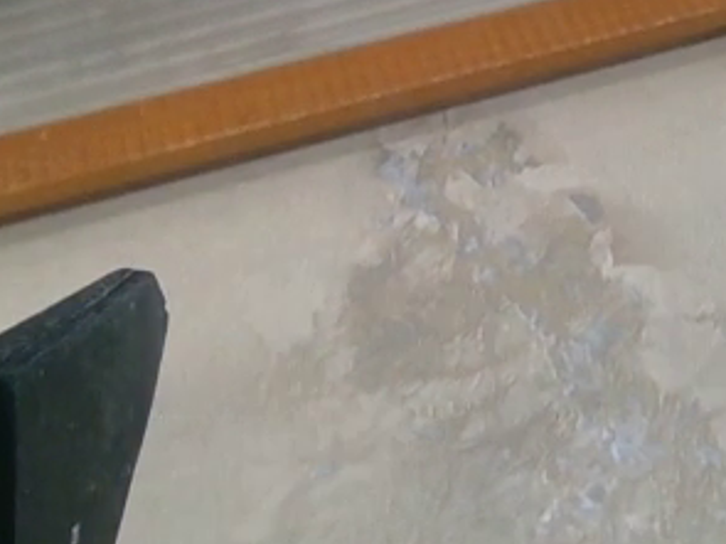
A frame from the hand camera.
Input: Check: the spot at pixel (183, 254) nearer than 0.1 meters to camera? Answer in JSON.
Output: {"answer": false}
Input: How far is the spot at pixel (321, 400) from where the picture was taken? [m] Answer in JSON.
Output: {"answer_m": 0.262}
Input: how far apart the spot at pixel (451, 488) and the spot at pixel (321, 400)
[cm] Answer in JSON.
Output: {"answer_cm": 3.9}
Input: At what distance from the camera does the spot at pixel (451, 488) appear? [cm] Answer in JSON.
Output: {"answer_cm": 24.7}
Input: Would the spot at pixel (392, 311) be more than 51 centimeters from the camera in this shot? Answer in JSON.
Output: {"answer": false}
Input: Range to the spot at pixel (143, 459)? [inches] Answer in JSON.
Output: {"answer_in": 10.2}
